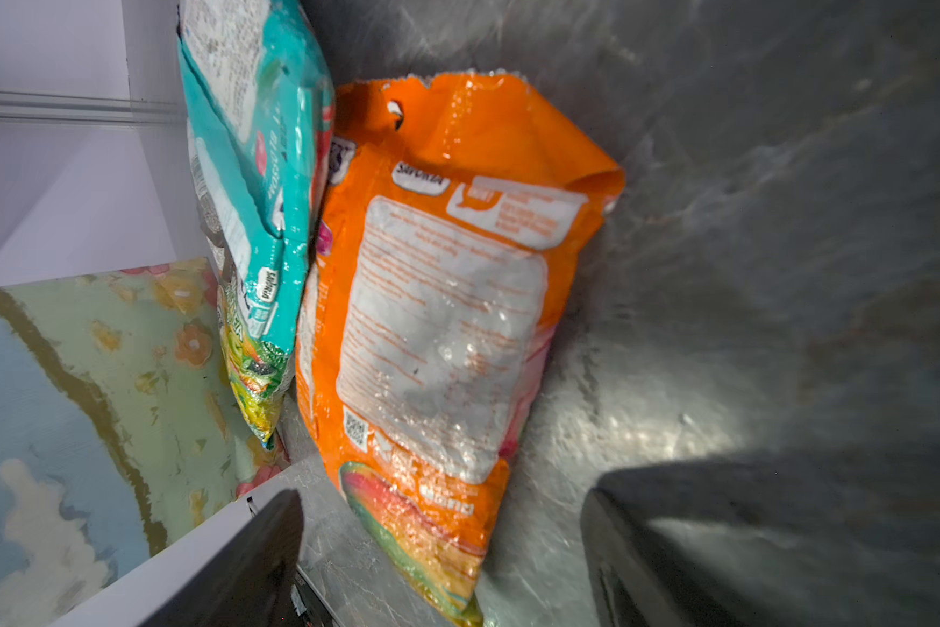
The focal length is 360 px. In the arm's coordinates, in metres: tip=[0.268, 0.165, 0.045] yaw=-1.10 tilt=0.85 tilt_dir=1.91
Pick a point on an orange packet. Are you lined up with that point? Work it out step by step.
Orange packet: pixel (472, 188)
Where the gripper would land if lowered straight down: (457, 493)
Gap right in the picture: about -0.006 m, after correcting for the viewing angle (in raw pixels, the point is right of the landing spot)
Gap up in the picture: about 0.074 m
Picture right, in the arm's axes = (cos(yaw), sin(yaw)) = (cos(-1.10), sin(-1.10)) = (0.454, -0.891)
Picture up, in the arm's axes = (-sin(yaw), cos(yaw)) = (0.891, 0.454)
Move = gap right * picture right + gap up * picture up = -0.006 * (0.454, -0.891) + 0.074 * (0.891, 0.454) = (0.063, 0.039) m
New position = tip + move = (0.268, 0.165) + (0.063, 0.039) = (0.331, 0.204) m
Distance to move = sqrt(0.063^2 + 0.039^2) = 0.074 m
Lined up (within 0.02 m)? 0.074 >= 0.02, so no
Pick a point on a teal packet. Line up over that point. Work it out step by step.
Teal packet: pixel (254, 69)
Where the gripper would land if lowered straight down: (457, 493)
Gap right in the picture: about -0.089 m
Gap up in the picture: about 0.105 m
Picture right, in the arm's axes = (cos(yaw), sin(yaw)) = (cos(-1.10), sin(-1.10)) = (0.454, -0.891)
Picture up, in the arm's axes = (-sin(yaw), cos(yaw)) = (0.891, 0.454)
Move = gap right * picture right + gap up * picture up = -0.089 * (0.454, -0.891) + 0.105 * (0.891, 0.454) = (0.053, 0.127) m
New position = tip + move = (0.268, 0.165) + (0.053, 0.127) = (0.321, 0.292) m
Distance to move = sqrt(0.053^2 + 0.127^2) = 0.138 m
Lined up before moving (within 0.02 m)? 0.138 >= 0.02, so no
